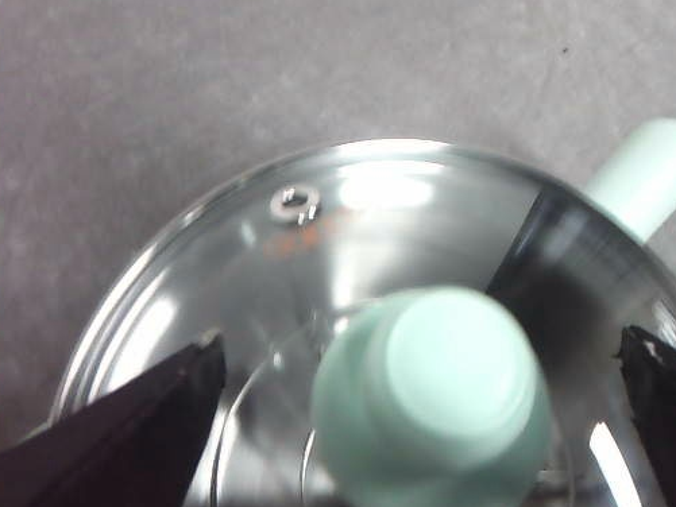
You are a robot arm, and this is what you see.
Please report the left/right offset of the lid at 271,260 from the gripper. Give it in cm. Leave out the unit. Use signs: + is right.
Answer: -4.2
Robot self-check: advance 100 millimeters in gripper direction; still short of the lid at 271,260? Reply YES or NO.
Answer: NO
